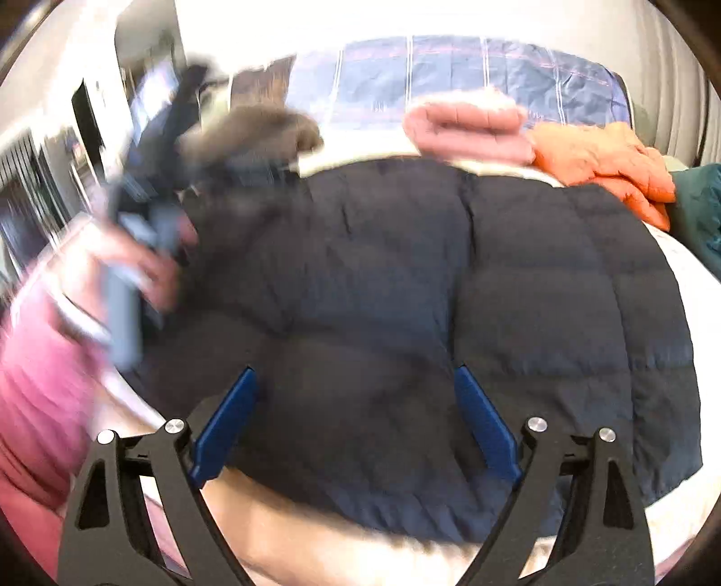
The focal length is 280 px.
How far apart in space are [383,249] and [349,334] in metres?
0.067

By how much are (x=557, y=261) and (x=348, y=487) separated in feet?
0.580

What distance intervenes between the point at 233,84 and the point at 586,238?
5.358ft

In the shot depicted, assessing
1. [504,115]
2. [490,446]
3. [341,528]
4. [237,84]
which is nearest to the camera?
[490,446]

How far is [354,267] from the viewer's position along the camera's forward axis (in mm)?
170

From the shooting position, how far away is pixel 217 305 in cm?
17.2

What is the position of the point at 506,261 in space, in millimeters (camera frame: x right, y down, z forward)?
(93, -21, 157)

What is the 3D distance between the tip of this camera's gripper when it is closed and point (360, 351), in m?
0.010

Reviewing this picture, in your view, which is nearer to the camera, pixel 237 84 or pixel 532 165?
pixel 532 165

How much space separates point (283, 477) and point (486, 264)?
0.163 m

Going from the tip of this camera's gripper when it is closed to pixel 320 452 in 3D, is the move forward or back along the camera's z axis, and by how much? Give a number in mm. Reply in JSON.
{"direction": "back", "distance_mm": 23}

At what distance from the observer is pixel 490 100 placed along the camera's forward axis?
324 mm

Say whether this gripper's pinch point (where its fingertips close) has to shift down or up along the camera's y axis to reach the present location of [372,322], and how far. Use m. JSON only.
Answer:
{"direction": "up", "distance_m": 0.022}

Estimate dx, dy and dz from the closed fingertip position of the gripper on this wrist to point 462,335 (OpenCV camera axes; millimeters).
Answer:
(51, -16, 3)

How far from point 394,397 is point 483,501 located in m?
0.063

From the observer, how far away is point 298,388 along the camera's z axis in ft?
0.411

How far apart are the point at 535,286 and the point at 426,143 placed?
0.330 metres

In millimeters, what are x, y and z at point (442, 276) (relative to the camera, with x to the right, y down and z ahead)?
(50, -11, 160)

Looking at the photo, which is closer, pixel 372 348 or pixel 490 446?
pixel 490 446

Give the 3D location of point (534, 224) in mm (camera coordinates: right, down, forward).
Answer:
(135, -54, 178)

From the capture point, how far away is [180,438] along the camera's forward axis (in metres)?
0.063

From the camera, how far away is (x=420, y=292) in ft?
0.510

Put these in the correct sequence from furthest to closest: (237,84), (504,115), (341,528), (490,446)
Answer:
(237,84), (504,115), (341,528), (490,446)

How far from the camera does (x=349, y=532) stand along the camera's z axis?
0.098 m

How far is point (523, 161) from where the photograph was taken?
0.336m

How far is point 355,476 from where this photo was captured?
9.8 centimetres
